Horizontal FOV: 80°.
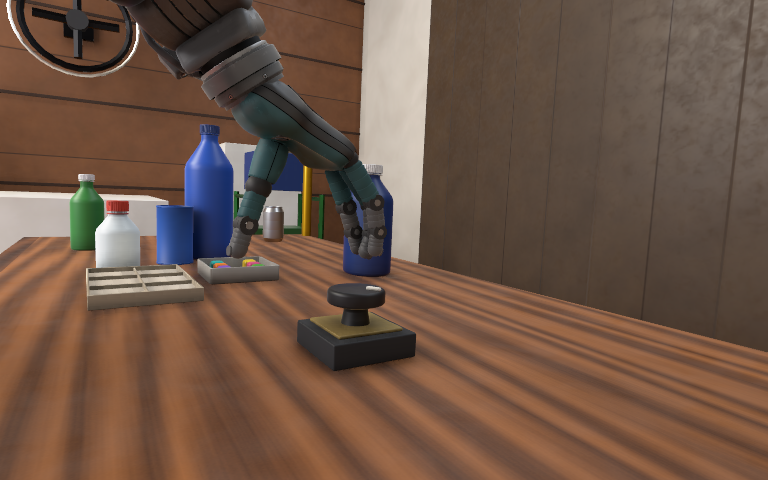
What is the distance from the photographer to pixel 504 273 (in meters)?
2.136

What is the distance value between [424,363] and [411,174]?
257.6cm

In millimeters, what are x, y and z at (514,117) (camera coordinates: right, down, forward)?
(590, -554, 2070)

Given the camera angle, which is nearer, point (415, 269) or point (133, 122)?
point (415, 269)

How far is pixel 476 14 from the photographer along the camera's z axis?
7.439 ft

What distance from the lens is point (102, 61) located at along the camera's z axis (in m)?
2.630

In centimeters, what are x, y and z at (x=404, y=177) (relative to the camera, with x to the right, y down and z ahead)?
(13.6, -41.3, 302.9)

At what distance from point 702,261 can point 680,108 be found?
0.495 metres

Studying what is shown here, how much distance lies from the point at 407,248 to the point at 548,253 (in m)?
1.213

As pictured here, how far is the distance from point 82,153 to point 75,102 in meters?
0.283

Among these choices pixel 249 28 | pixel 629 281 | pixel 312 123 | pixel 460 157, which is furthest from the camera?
pixel 460 157

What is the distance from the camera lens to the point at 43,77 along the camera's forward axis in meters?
2.498

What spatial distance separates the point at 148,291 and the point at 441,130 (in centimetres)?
211.0

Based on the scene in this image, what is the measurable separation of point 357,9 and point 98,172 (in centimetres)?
211.6

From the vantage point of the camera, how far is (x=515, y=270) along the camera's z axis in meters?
2.079

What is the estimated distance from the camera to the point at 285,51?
317.4 centimetres

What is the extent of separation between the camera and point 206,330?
1.707 feet

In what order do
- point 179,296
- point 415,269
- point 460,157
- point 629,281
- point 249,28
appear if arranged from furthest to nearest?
point 460,157 → point 629,281 → point 415,269 → point 179,296 → point 249,28

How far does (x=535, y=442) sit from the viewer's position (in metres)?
0.309

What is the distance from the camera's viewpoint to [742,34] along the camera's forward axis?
1334mm

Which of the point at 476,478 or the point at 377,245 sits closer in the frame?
the point at 476,478

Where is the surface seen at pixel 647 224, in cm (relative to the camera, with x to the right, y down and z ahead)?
(90.5, -5.3, 157.4)

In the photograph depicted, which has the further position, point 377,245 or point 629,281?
point 629,281
